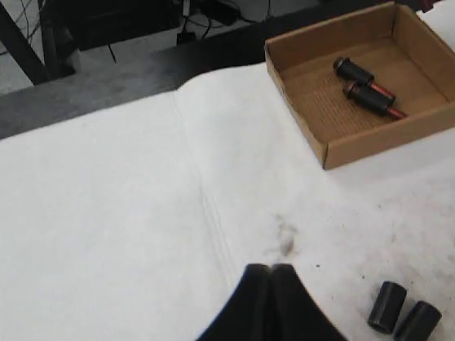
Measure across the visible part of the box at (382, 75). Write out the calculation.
Actual size ≈ 16.9 cm
Edges: (290, 107), (453, 51)
Apparent size = √((453 − 290)² + (107 − 51)²) = 172 px
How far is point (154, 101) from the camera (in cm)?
43.7
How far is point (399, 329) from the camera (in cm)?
28.4
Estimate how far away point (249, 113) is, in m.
0.416
